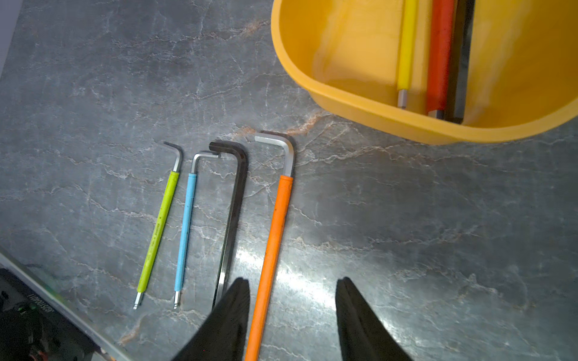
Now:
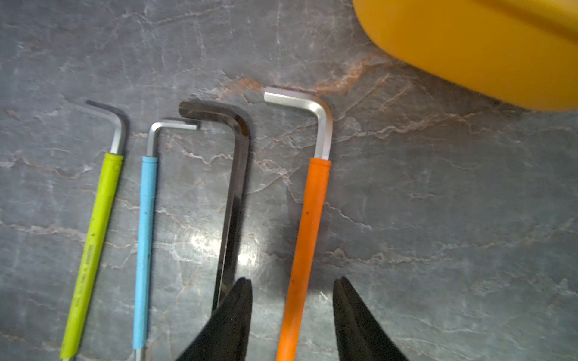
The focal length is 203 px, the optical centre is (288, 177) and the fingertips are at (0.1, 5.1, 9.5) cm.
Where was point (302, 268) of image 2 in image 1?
[272, 246]
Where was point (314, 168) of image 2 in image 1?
[282, 182]
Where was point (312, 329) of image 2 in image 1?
[280, 293]
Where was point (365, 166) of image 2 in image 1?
[317, 181]
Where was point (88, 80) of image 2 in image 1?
[166, 130]
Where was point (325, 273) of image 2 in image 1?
[290, 253]
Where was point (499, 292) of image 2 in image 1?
[417, 279]
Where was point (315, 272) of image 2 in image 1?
[283, 252]
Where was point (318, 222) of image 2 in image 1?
[284, 218]
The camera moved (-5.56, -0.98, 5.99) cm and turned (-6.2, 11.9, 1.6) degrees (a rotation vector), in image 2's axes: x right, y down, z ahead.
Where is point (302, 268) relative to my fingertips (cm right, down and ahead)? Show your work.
In image 1: (272, 246)
Lens distortion: small
With the camera's turn undone = (272, 246) rotated by (6.2, -11.9, -1.6) degrees = (231, 225)
Disparity in x = 231 - 302 = -71 px
Pixels from centre = 231 - 288 = -57 px
Depth = (focal length * move right - pixels from centre * move ahead) / disparity = (203 * (-5.56) - (-57) * 5.99) / (-71) = (-1128.68 - (-341.43)) / (-71) = -787.25 / (-71) = 11.1 cm
Right of the camera: about 0.8 cm
Down from the camera: about 4.7 cm
Offset = (right, down, depth) - fingertips = (0.8, 4.7, 11.1) - (0.1, 5.1, 9.5) = (0.7, -0.4, 1.6) cm
Between the fingers? no
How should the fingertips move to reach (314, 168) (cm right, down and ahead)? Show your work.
In image 1: (282, 182)
Lens distortion: small
With the camera's turn undone = (282, 182) rotated by (6.2, -11.9, -1.6) degrees = (239, 161)
Disparity in x = 239 - 314 = -75 px
Pixels from centre = 239 - 288 = -49 px
Depth = (focal length * move right - pixels from centre * move ahead) / disparity = (203 * (-5.56) - (-49) * 5.99) / (-75) = (-1128.68 - (-293.51)) / (-75) = -835.17 / (-75) = 11.1 cm
Right of the camera = (x - centre x) * depth / focal length = (314 - 288) * 11.1 / 203 = 1.4 cm
Down from the camera = (y - centre y) * depth / focal length = (168 - 177) * 11.1 / 203 = -0.5 cm
Offset = (right, down, depth) - fingertips = (1.4, -0.5, 11.1) - (0.1, 5.1, 9.5) = (1.3, -5.6, 1.6) cm
Between the fingers? no
